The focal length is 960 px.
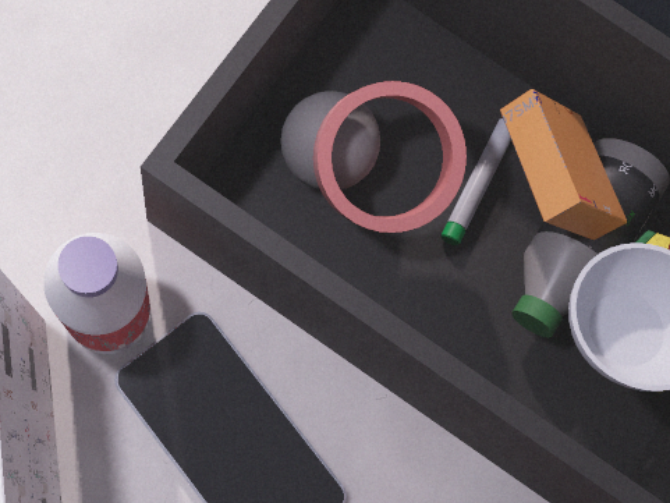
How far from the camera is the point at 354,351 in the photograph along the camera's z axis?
612mm

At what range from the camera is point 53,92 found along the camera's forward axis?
659mm

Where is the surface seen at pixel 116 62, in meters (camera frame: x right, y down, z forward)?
(-0.155, -0.134, 0.672)

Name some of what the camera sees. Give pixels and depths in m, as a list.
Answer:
- ball [347, 142]: 0.614 m
- box [562, 166]: 0.584 m
- marker [477, 184]: 0.675 m
- bowl [645, 318]: 0.595 m

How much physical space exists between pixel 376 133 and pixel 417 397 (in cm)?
17.3

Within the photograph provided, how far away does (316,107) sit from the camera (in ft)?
2.03

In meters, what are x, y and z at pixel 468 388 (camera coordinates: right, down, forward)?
(0.074, 0.075, 0.536)

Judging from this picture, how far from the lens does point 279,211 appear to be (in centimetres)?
66.3

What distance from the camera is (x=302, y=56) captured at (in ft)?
2.27

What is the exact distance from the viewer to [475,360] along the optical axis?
66.1 centimetres

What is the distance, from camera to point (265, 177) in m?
0.67

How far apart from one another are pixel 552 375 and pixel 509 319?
4.7 centimetres

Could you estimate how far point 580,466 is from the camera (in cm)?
53.6
